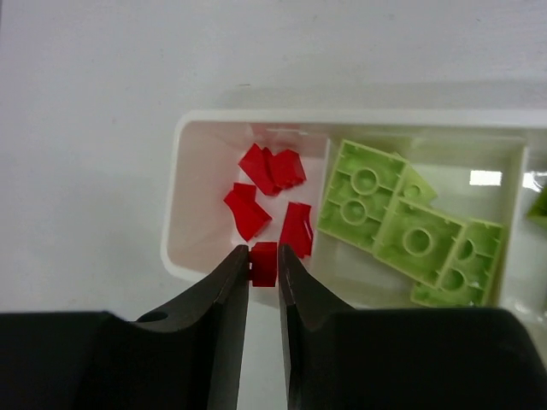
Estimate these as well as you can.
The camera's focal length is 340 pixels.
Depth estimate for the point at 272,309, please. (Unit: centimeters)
23.8 centimetres

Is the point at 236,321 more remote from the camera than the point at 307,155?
no

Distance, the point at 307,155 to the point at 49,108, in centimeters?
33.0 centimetres

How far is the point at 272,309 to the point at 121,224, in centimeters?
17.1 centimetres

